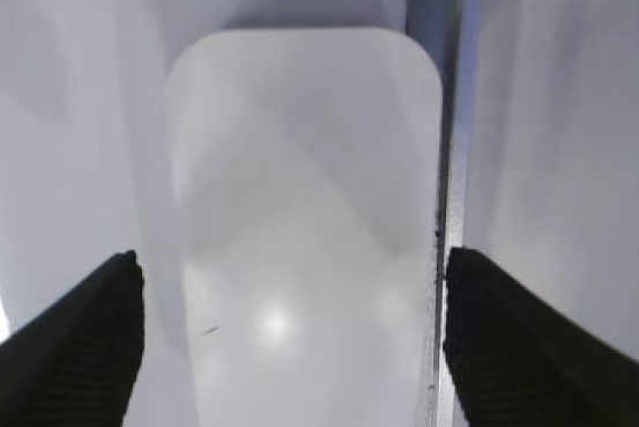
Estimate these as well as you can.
**In 3D, how far are the fingertips from the white block seen at x=302, y=248?**
1.2 centimetres

